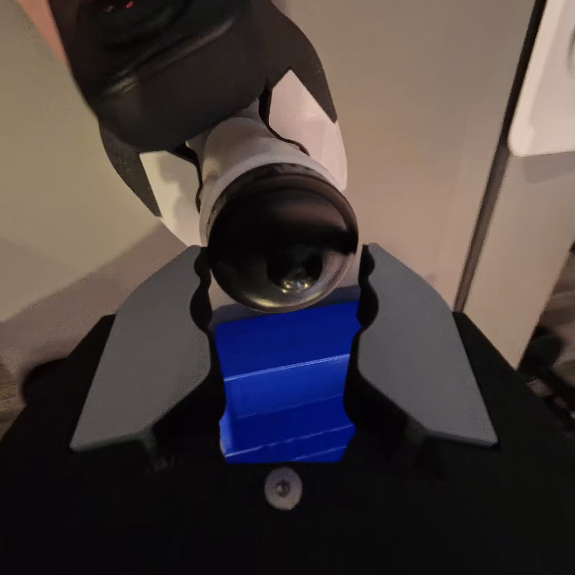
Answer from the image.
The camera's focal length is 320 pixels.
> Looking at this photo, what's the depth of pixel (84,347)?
8.2 cm
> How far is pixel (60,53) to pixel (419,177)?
33.2 cm
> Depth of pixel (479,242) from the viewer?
42.5 cm
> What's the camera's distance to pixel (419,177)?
35.3 cm
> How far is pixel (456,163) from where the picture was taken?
35.4 cm
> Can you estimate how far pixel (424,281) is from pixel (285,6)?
27.0 cm
